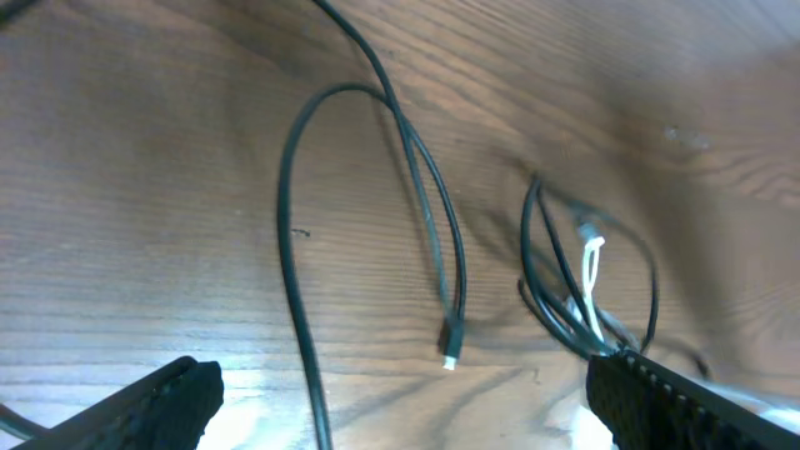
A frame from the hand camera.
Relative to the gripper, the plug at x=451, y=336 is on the right.
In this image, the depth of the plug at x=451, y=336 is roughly 279 mm.
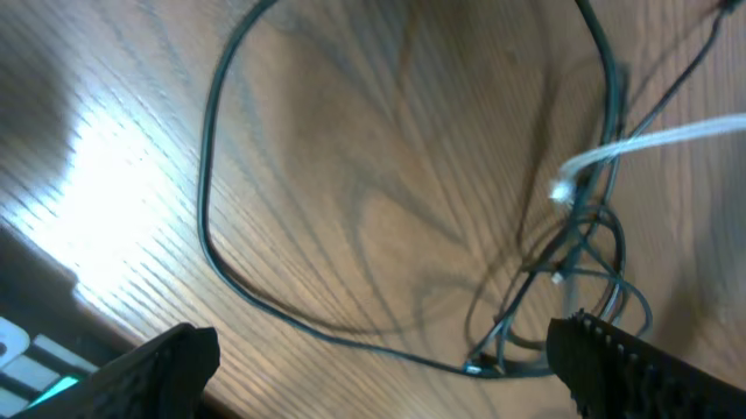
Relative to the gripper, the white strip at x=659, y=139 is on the right.
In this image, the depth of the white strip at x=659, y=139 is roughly 308 mm.
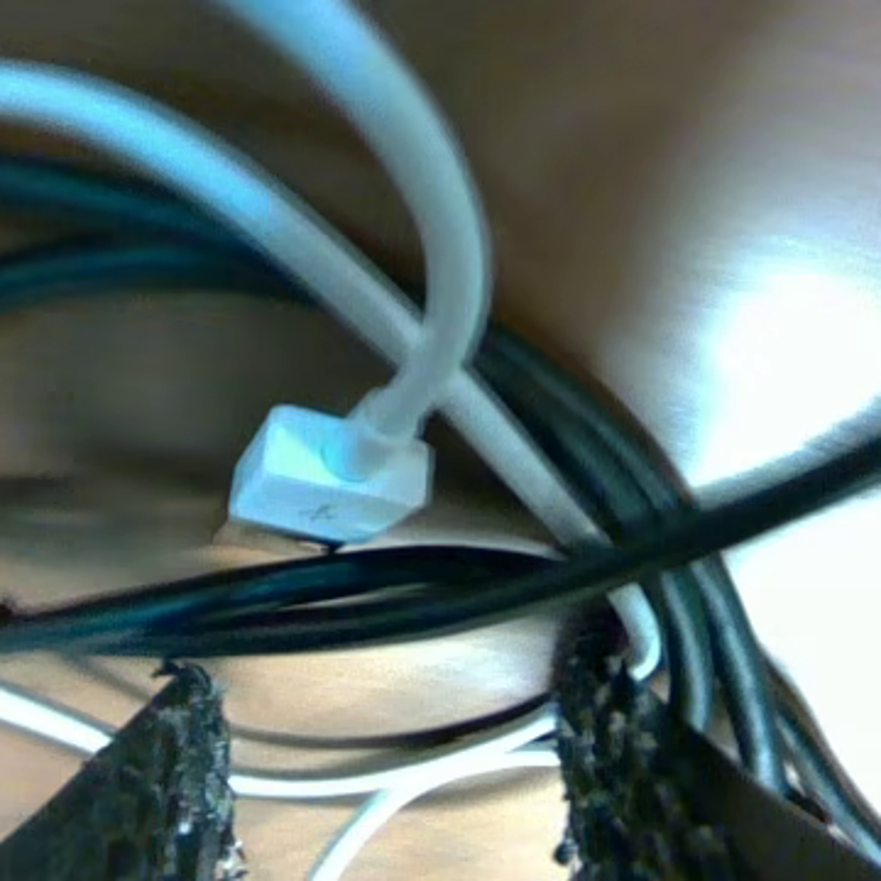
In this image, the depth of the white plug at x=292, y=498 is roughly 77 mm.
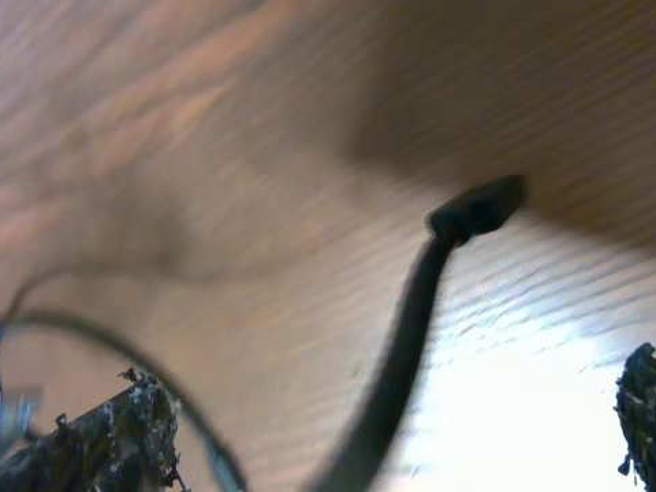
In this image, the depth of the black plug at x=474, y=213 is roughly 160 mm.
